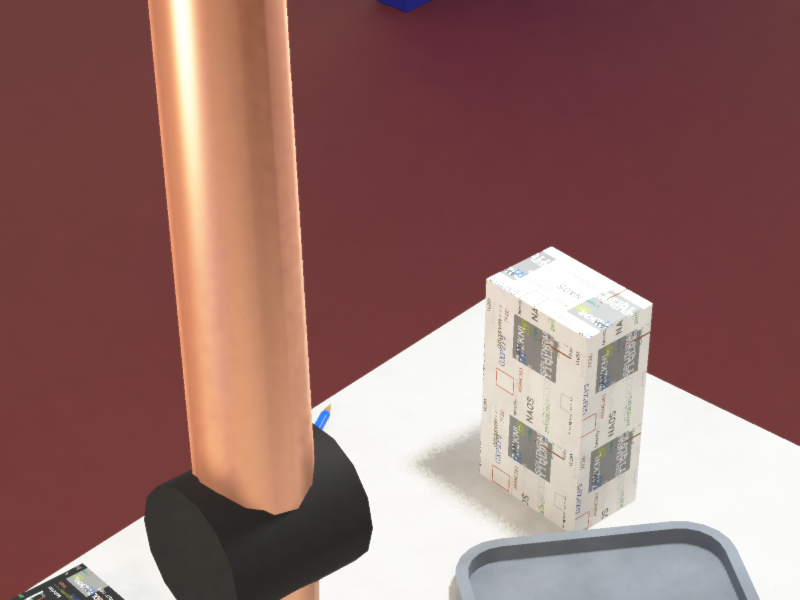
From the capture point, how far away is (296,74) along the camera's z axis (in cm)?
363.3

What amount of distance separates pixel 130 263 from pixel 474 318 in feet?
4.93

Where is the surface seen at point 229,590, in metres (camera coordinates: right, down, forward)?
(-0.087, 0.147, 1.165)

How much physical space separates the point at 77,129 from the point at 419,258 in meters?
0.63

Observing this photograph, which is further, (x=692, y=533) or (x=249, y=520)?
(x=692, y=533)

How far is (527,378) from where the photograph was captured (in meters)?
1.49

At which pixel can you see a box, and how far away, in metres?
(563,388), 1.463 metres

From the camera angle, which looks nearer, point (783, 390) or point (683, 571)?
point (683, 571)

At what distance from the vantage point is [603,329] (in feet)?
4.71

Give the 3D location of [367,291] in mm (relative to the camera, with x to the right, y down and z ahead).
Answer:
(-44, -12, 3114)

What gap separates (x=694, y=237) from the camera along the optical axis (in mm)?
3238

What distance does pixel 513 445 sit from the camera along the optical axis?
5.009 ft

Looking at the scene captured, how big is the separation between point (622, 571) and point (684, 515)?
0.08 metres

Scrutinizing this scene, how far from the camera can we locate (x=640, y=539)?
58.99 inches

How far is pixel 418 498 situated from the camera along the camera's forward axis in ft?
5.07

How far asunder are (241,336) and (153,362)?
1.87m

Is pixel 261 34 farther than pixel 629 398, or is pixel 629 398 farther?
pixel 629 398

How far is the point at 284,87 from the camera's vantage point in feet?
3.51
